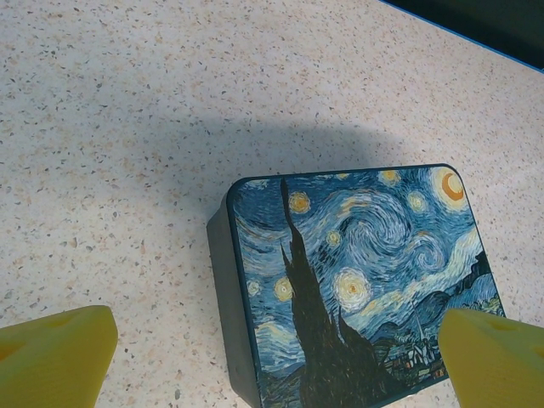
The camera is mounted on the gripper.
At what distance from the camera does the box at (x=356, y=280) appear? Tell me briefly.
7.2 inches or so.

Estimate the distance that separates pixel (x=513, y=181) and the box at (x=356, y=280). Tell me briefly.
About 12.3 inches, straight-line.

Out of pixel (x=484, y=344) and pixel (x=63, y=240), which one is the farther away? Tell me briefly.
Pixel (x=63, y=240), I'd say.

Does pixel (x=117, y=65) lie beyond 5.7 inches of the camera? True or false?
True

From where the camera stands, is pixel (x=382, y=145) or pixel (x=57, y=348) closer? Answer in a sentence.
Pixel (x=57, y=348) is closest.

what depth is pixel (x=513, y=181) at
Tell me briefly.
Roughly 14.9 inches.

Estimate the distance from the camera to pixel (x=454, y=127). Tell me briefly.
About 14.4 inches from the camera.

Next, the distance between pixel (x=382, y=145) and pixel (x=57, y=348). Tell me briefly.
Best guess: 12.0 inches.

